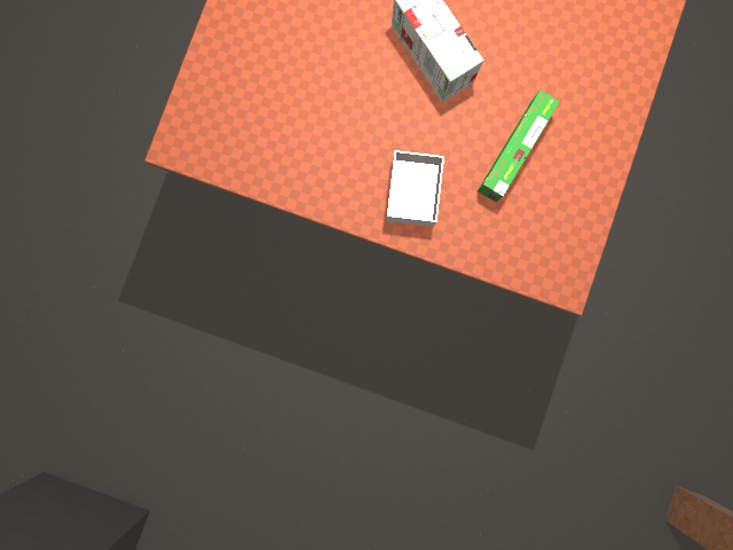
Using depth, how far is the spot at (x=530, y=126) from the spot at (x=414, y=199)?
approximately 24 cm

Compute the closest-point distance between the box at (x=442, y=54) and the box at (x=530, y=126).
approximately 11 cm

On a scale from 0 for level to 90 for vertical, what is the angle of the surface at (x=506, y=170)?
approximately 0 deg

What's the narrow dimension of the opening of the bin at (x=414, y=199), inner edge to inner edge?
approximately 8 cm

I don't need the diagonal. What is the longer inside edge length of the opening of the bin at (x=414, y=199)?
approximately 11 cm

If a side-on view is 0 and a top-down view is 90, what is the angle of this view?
approximately 86 deg

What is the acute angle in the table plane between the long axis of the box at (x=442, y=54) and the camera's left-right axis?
approximately 57 deg

